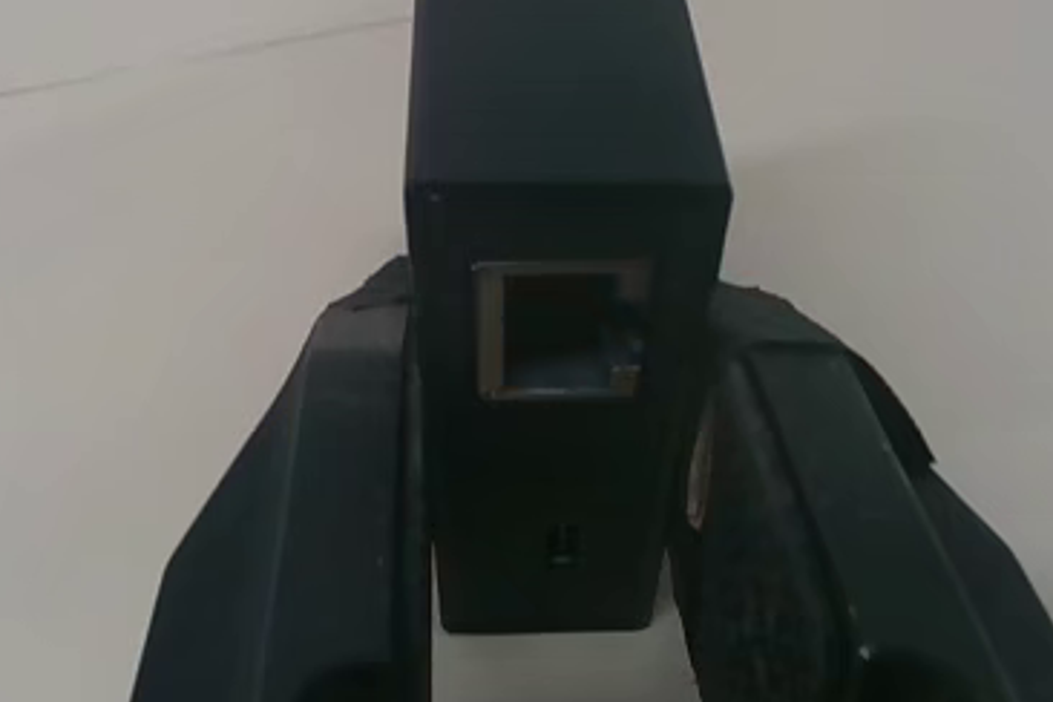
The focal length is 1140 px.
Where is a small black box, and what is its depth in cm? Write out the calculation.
Location: (562, 87)
Endpoints: (407, 228), (726, 228)
Span in the image = 726 − 407 = 319 px
Actual span ≈ 2.0 cm
Depth = focal length × actual span ÷ span in the image = 1140 × 2.0 ÷ 319 = 7.1 cm
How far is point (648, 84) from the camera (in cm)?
7.7
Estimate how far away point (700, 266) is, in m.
0.074
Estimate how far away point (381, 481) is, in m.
0.066
